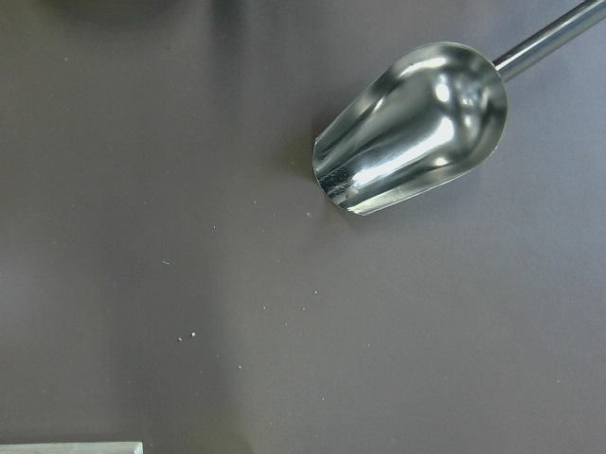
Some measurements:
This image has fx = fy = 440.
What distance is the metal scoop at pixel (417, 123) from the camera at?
0.33 metres.
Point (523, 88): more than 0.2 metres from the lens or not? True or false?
True.
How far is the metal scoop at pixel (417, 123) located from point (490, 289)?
0.15 metres.
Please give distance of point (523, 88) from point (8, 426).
0.49 metres.
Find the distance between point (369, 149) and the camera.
0.33 metres.
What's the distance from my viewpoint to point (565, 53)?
0.36 metres.
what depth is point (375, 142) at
0.33 metres.
